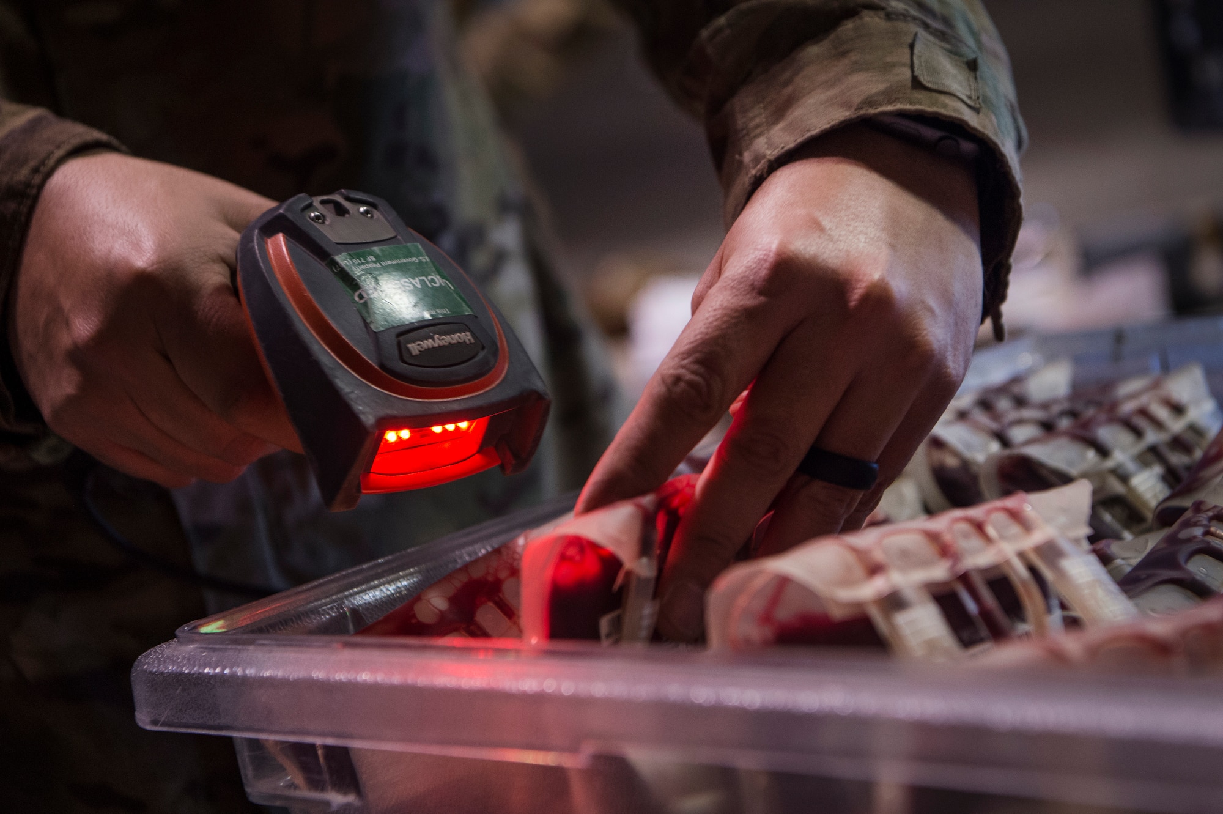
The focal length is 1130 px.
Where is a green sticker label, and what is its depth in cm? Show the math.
Position in the image: (397, 285)
Edge pixels: (328, 265), (469, 306)
Span in the image = sqrt((469 - 328)^2 + (306 - 265)^2) = 147 px
Physical span: about 4.4 cm
Depth = focal length * physical span / span in the image = 1130 * 4.4 / 147 = 33.8 cm
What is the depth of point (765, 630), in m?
0.265
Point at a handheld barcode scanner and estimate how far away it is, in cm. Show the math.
Position in the image: (384, 351)
Edge pixels: (264, 214), (506, 473)
Span in the image = sqrt((506 - 264)^2 + (473 - 214)^2) = 354 px
Physical span: about 10.3 cm
Depth = focal length * physical span / span in the image = 1130 * 10.3 / 354 = 32.9 cm
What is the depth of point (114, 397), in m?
0.374
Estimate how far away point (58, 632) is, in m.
0.502
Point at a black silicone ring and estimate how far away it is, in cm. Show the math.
Position in the image: (839, 469)
Edge pixels: (801, 461), (878, 478)
Span in the image = sqrt((878 - 801)^2 + (478 - 461)^2) = 79 px
Physical span: about 2.4 cm
Depth = focal length * physical span / span in the image = 1130 * 2.4 / 79 = 34.3 cm
